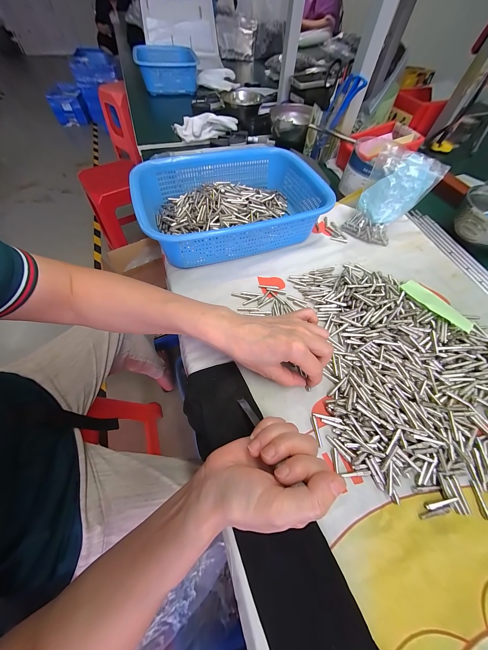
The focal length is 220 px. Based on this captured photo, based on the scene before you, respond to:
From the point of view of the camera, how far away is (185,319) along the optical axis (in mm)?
225

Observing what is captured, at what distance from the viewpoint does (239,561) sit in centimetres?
17.6

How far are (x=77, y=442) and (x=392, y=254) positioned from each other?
24.43 inches

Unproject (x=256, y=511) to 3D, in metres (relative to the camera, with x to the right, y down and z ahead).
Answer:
(0.008, 0.121, 0.139)

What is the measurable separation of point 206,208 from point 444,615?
1.716ft

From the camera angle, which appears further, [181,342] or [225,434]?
[181,342]

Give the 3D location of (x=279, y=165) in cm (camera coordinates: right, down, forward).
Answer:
(6.8, -30.2, 40.7)

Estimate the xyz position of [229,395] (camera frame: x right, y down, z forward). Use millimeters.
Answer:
(-17, 78, 239)

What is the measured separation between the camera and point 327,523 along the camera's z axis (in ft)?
0.62

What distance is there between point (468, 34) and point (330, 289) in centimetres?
106.9

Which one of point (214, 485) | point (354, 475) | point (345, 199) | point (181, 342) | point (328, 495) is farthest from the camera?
point (345, 199)

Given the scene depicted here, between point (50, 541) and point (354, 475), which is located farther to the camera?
point (50, 541)

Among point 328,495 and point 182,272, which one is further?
point 182,272

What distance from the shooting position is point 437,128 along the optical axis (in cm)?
54.6

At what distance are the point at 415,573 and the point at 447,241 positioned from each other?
1.541ft

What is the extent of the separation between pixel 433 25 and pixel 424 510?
124.0 centimetres

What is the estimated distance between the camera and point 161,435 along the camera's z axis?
0.89 m

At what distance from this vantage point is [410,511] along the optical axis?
19.5cm

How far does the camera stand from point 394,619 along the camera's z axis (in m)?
0.16

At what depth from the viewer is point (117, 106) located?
66.78 inches

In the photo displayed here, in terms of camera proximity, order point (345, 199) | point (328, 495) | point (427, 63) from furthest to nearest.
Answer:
point (427, 63)
point (345, 199)
point (328, 495)

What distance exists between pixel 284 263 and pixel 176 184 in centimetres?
24.3

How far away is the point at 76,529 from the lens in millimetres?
308
